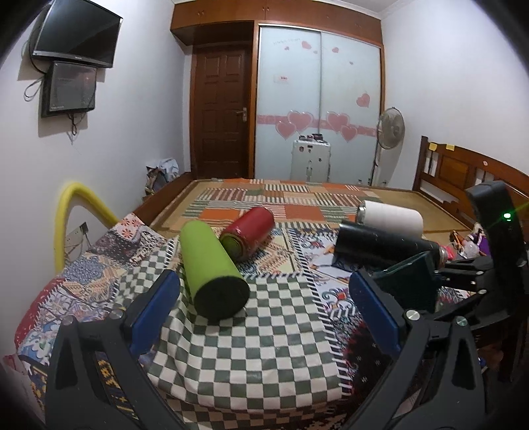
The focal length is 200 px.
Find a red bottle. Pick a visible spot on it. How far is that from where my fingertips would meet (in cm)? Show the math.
Where the fingertips would meet: at (264, 266), depth: about 13.1 cm
Red bottle: at (241, 237), depth: about 29.5 cm
Forward = object depth - fingertip depth = 29.5 - 13.1 = 16.4 cm
Right of the fingertips: about -3.4 cm
Down from the fingertips: about 0.1 cm
Straight-line distance = sqrt(forward^2 + right^2 + down^2) = sqrt(16.4^2 + (-3.4)^2 + 0.1^2) = 16.7 cm
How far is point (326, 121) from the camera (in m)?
1.998
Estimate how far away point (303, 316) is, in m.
0.216
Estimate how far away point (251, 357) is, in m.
0.165
